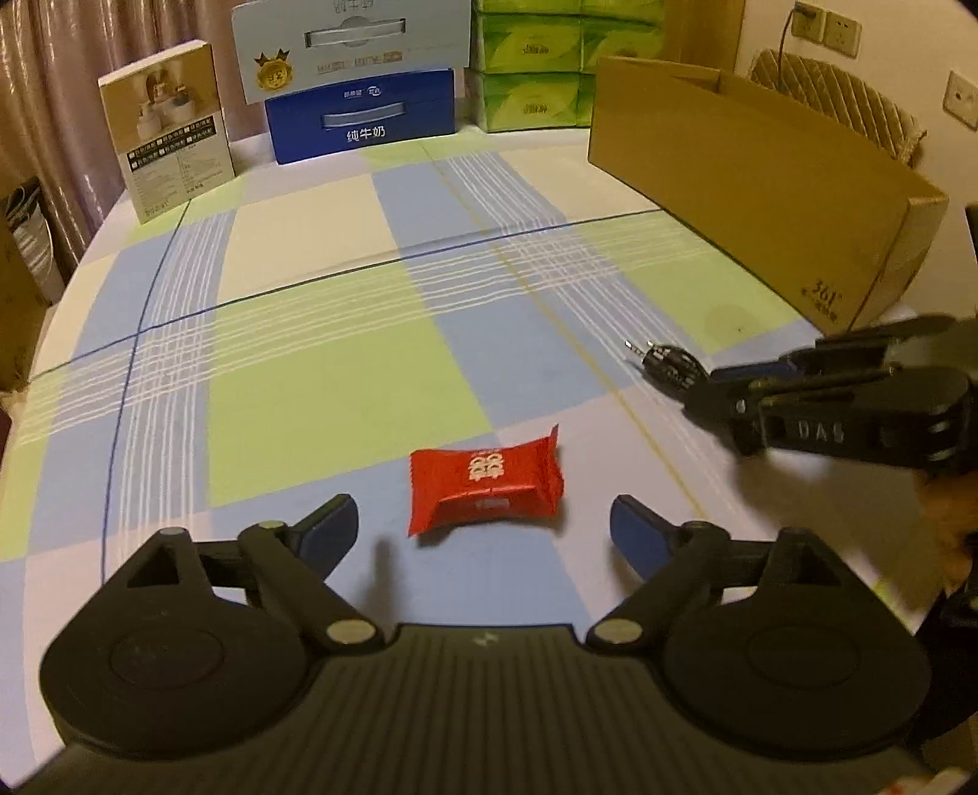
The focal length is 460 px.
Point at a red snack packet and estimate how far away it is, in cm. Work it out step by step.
Location: (456, 487)
Opposite edges: (412, 491), (559, 470)
Size in pixels = sqrt((559 - 412)**2 + (491 - 470)**2) = 148 px
Physical size ~ 6.1 cm
Distance from the camera = focal length * physical size / size in pixels = 460 * 6.1 / 148 = 19.0 cm
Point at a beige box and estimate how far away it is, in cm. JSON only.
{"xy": [161, 103], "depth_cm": 32.0}
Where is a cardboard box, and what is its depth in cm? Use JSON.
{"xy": [813, 208], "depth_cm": 24.6}
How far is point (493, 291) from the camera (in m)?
0.303
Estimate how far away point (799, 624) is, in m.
0.052
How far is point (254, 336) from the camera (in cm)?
27.3
